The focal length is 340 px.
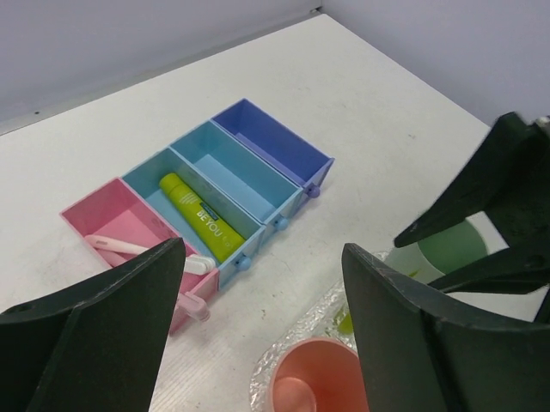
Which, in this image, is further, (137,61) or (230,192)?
(137,61)

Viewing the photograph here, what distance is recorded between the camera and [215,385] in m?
0.360

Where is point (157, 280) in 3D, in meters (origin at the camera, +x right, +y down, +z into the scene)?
(-0.040, 0.025, 0.117)

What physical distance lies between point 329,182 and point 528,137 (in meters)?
0.352

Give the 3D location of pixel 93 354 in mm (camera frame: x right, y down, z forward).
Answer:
(-41, 33, 77)

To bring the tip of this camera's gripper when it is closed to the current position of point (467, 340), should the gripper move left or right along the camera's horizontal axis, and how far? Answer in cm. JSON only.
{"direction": "right", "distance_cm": 3.5}

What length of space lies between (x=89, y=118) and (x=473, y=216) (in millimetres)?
640

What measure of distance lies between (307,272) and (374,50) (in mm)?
590

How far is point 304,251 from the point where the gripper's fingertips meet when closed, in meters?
0.323

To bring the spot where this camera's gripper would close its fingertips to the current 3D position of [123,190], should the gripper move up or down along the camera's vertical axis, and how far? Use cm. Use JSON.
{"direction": "up", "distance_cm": 4.0}

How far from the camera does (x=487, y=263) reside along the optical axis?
0.218 m

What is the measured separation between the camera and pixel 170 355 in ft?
1.205

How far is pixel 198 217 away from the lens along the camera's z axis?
0.433 meters

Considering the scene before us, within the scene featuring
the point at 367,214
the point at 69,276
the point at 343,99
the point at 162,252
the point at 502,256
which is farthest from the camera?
the point at 343,99

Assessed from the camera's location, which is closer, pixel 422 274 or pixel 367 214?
pixel 422 274

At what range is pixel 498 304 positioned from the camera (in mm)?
477

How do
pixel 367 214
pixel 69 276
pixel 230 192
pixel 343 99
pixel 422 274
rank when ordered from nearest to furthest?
pixel 422 274 < pixel 69 276 < pixel 230 192 < pixel 367 214 < pixel 343 99

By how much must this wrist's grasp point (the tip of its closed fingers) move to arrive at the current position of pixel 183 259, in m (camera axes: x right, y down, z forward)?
(-0.035, 0.005, 0.003)

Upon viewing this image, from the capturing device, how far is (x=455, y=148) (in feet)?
2.108

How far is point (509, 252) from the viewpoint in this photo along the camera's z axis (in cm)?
20.9

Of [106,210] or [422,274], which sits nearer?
[422,274]

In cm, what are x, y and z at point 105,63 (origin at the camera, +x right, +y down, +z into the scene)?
(-27.5, -24.1, 54.8)

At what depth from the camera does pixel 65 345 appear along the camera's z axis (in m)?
0.067

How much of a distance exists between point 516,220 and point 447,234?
162mm

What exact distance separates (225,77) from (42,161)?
1.101ft

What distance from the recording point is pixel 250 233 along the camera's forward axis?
41.5 cm

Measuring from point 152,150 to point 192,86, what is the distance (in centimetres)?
16.4
